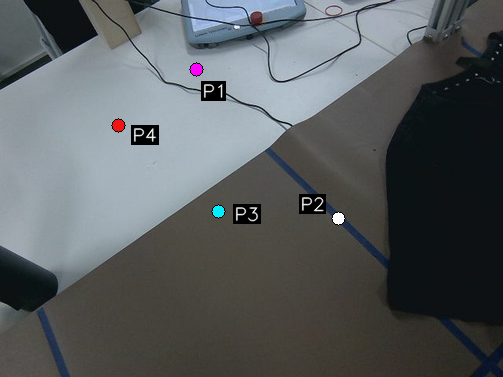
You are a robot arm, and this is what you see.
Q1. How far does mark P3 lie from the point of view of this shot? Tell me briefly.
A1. The distance from the camera to mark P3 is 54cm.

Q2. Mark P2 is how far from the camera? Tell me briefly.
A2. The distance between the lens and mark P2 is 51cm.

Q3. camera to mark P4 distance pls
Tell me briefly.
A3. Measured from the camera, mark P4 is 81cm away.

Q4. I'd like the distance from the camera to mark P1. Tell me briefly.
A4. From the viewpoint of this photo, mark P1 is 87cm away.

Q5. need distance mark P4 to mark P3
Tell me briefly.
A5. Mark P4 and mark P3 sit about 40cm from each other.

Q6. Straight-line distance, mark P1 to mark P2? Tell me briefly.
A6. A straight line from mark P1 to mark P2 would be 54cm long.

